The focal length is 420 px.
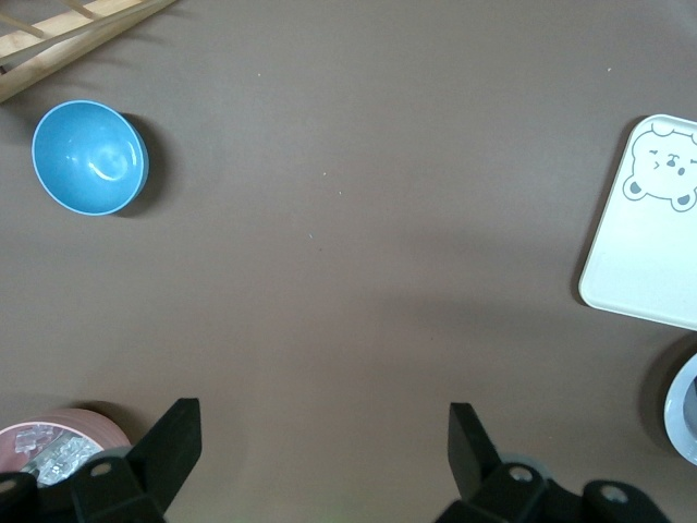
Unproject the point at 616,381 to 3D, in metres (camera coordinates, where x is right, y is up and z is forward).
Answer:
(0.396, -0.173, 0.625)

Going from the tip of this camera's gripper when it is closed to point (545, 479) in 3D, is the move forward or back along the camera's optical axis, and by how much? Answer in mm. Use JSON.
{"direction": "back", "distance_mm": 60}

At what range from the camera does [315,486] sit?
654mm

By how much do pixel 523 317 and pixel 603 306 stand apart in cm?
11.3

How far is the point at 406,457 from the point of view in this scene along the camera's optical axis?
64.6cm

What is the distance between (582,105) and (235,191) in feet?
1.54

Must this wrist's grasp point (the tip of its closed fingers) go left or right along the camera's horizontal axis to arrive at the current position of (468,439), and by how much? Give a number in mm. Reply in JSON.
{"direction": "right", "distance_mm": 45}

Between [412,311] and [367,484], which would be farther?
[367,484]

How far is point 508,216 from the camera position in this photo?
0.58 m

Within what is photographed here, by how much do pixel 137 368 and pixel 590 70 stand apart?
745 millimetres

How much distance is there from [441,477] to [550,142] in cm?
51.8

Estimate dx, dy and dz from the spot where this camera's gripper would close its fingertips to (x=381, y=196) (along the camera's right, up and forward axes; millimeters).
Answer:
(50, 156, 405)

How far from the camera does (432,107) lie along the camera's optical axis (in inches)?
21.55

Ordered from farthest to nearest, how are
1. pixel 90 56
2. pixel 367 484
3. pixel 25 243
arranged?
pixel 367 484, pixel 25 243, pixel 90 56

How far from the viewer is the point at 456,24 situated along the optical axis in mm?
528

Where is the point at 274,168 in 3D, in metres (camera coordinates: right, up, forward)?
(-0.102, 0.130, 0.561)

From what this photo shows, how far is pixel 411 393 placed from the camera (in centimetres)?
62.5

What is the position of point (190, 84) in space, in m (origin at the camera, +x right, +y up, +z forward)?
(-0.208, 0.234, 0.540)

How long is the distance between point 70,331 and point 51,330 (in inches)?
1.05

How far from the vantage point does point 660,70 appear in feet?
1.77

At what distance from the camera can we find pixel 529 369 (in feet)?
2.03

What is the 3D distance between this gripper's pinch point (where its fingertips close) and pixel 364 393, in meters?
0.48

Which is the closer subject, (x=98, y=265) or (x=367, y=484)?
(x=98, y=265)

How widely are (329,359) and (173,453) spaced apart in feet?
1.62

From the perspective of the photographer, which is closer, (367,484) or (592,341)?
(592,341)

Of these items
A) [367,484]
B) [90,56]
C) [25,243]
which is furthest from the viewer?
[367,484]

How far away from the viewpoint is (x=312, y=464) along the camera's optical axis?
25.47 inches
